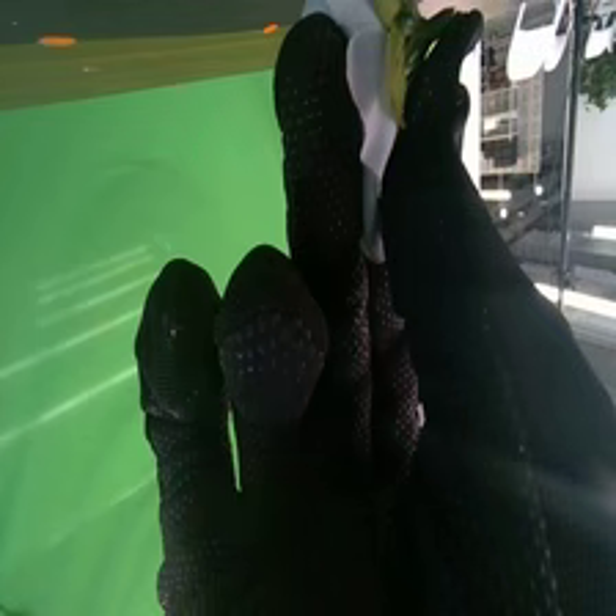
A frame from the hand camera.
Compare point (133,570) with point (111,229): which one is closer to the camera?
point (111,229)
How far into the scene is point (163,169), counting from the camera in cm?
98.6
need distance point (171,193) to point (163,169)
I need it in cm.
4.9
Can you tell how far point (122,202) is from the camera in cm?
94.5
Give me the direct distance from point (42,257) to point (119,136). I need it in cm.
28.4
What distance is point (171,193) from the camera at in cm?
101.0
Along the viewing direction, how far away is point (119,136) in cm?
91.6
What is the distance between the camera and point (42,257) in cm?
86.9
